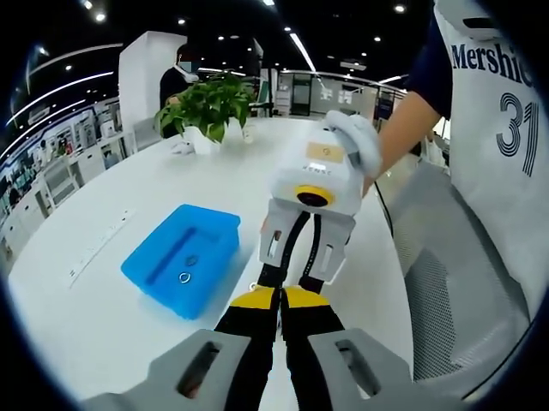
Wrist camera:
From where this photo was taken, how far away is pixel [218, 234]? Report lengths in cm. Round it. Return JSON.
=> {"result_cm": 30}
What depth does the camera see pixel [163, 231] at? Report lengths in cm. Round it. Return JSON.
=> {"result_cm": 25}
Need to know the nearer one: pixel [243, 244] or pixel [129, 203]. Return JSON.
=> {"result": "pixel [243, 244]"}
